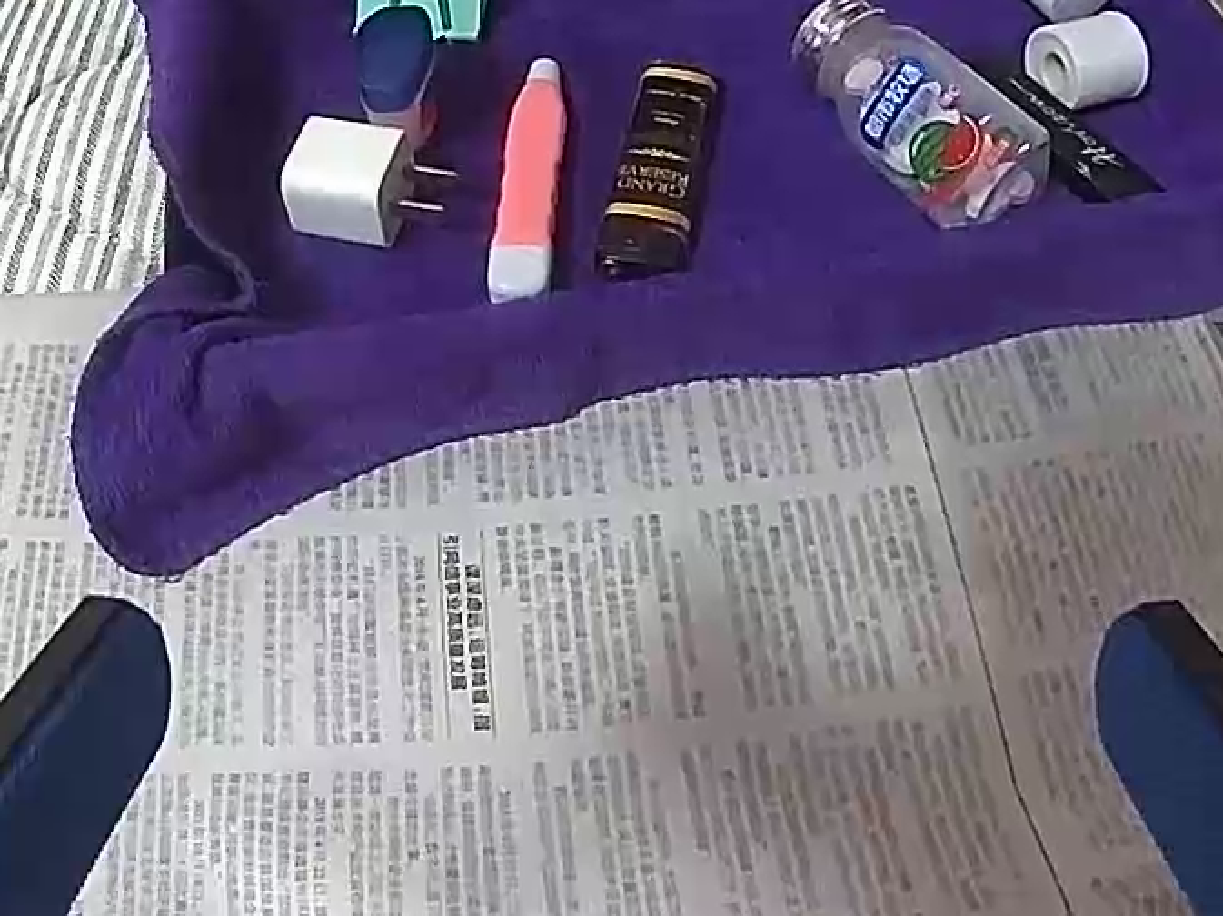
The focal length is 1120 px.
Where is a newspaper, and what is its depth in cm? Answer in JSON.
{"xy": [653, 756], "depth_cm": 22.7}
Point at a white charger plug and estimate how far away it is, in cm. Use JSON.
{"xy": [348, 177], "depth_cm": 28.4}
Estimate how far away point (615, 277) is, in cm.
29.6
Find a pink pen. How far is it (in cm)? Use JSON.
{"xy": [529, 177], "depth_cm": 30.4}
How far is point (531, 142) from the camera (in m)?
0.311
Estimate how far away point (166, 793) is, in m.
0.214
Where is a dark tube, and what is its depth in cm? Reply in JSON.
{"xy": [658, 169], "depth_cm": 30.7}
